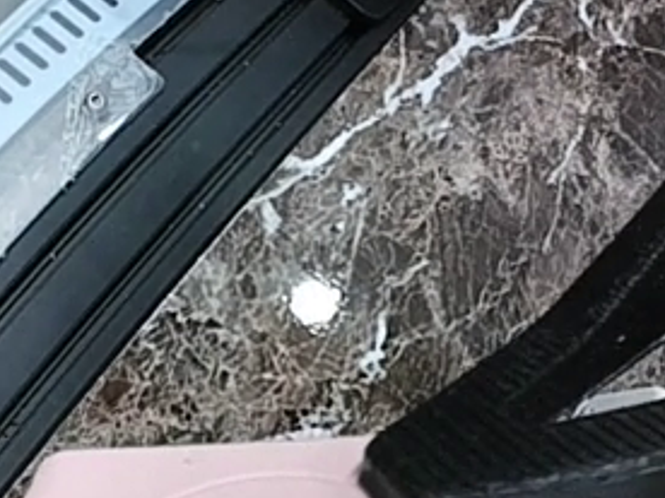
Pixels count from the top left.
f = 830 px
The camera is separated from the surface at (x=218, y=282) by 33.4 cm.
The surface at (x=586, y=56) sits 45.6 cm from the camera.
Looking through the camera, the surface at (x=80, y=494) is about 8.3 cm away.
Between the surface at (x=184, y=147) and the surface at (x=533, y=477), the greater distance from the camera belongs to the surface at (x=184, y=147).
From the viewpoint of this photo, the surface at (x=201, y=467) is 8.7 cm away.
Going straight from the surface at (x=184, y=147) to the surface at (x=218, y=282) covers 5.9 cm.
